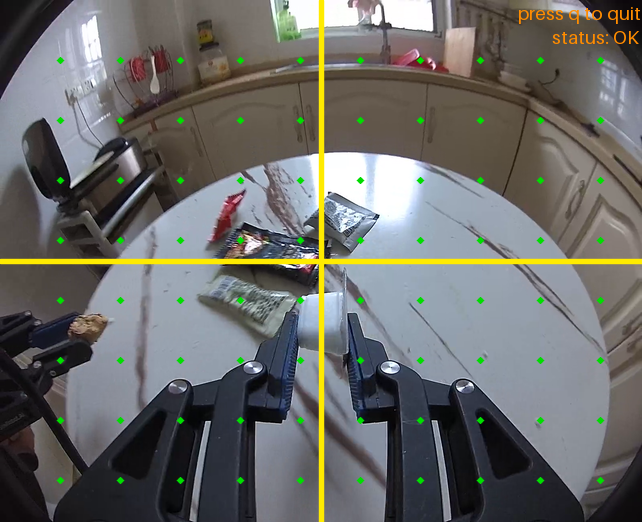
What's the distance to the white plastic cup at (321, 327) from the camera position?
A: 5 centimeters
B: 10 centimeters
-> B
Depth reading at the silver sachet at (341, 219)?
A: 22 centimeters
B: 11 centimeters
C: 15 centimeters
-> A
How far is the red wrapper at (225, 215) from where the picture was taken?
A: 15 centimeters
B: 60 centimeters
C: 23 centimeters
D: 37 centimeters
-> C
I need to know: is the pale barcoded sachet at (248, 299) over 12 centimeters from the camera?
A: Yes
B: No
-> A
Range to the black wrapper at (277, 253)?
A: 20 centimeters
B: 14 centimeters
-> A
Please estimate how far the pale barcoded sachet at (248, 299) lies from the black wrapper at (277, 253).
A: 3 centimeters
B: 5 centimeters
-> B
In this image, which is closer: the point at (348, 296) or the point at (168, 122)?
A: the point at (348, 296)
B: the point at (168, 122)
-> A
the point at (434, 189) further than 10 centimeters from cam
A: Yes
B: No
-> A
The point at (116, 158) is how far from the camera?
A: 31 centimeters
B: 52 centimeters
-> B
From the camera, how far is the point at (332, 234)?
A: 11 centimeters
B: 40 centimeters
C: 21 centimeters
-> C
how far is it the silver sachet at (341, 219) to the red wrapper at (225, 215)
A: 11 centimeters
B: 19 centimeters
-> A
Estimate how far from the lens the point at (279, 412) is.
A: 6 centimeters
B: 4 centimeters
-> A
